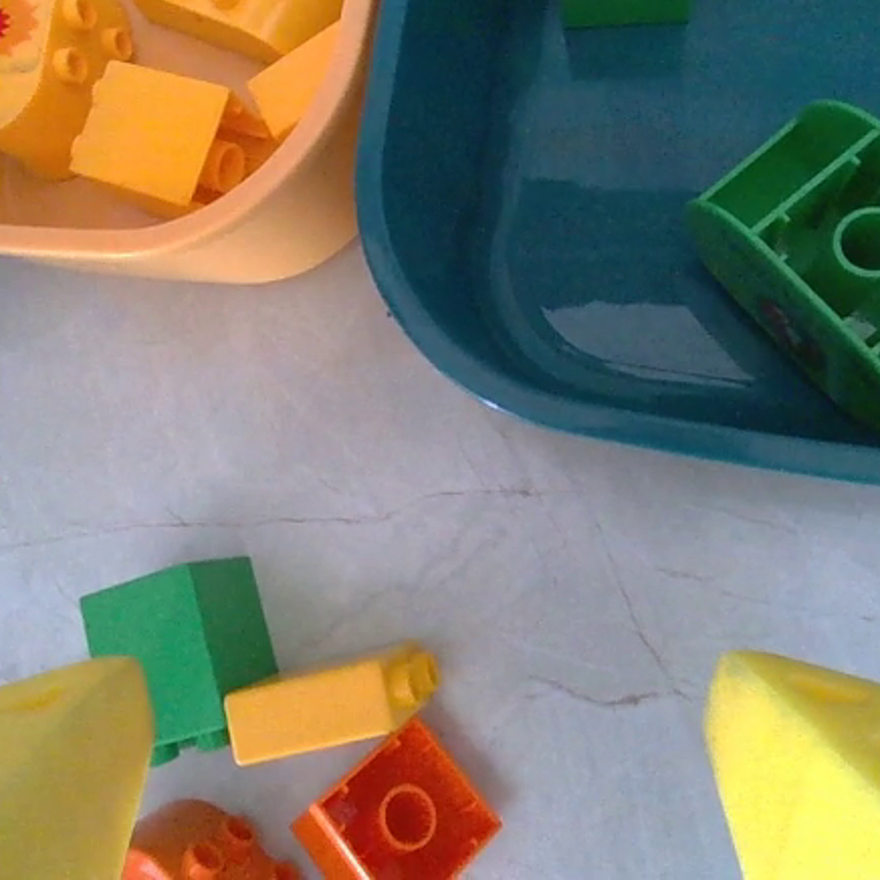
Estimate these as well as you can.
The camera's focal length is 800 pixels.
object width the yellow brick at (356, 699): 0.016 metres
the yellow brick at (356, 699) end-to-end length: 0.049 metres
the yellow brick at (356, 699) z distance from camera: 0.170 metres
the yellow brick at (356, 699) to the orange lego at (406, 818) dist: 0.032 metres
